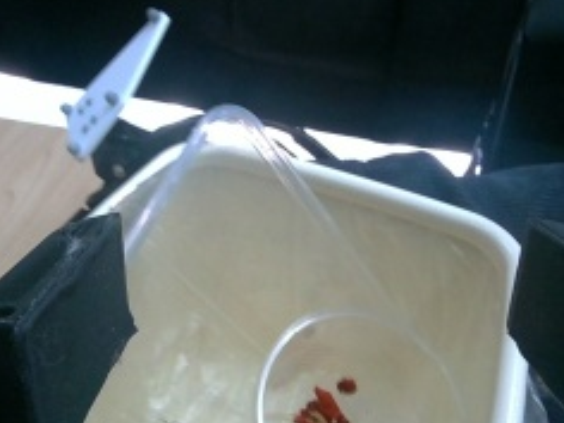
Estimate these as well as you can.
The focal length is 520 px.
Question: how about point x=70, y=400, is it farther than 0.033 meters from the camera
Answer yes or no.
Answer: yes

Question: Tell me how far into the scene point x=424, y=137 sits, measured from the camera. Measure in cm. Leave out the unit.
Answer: 119.2

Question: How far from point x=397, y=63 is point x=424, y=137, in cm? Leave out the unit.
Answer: 18.3

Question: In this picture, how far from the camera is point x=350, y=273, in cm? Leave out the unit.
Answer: 25.5

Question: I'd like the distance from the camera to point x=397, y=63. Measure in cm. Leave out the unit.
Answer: 111.3

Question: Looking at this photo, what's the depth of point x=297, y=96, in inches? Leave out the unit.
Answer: 48.3

